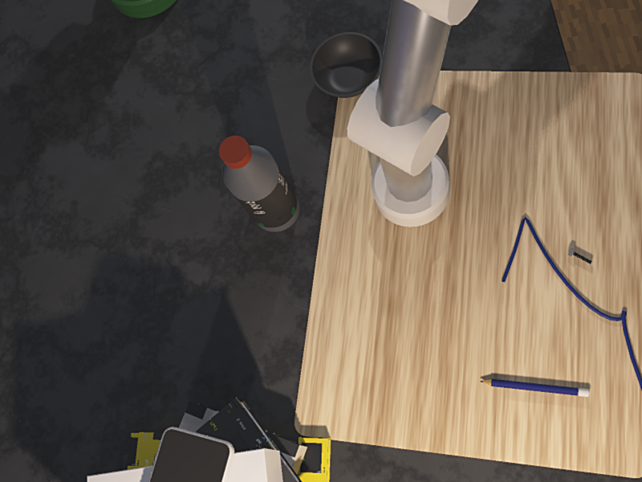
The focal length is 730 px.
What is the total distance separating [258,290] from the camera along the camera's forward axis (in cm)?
83.9

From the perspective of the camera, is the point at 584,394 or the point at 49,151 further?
the point at 49,151

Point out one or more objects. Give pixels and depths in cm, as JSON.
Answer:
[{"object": "bowl", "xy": [346, 64], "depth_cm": 90.2}, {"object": "bottle", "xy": [258, 184], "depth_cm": 74.1}, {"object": "pen", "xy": [538, 387], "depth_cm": 73.7}]

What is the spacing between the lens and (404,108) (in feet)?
2.07

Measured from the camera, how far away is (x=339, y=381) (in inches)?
30.97

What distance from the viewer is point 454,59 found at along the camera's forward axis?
0.88 metres

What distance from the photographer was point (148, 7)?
0.97m

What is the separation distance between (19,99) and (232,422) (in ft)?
1.84

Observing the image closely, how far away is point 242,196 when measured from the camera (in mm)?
752

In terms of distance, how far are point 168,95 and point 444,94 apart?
355 millimetres

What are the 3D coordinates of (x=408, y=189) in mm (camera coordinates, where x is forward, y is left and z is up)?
(763, -92, 54)

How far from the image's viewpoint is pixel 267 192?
75.7cm

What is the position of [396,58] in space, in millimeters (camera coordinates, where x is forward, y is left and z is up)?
(599, -62, 151)

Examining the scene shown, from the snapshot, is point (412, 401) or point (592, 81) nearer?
point (412, 401)

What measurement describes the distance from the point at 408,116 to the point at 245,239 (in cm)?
29.8

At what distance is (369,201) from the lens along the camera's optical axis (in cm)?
84.4

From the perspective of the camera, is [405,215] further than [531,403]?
Yes

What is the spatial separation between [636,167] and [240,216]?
0.45m
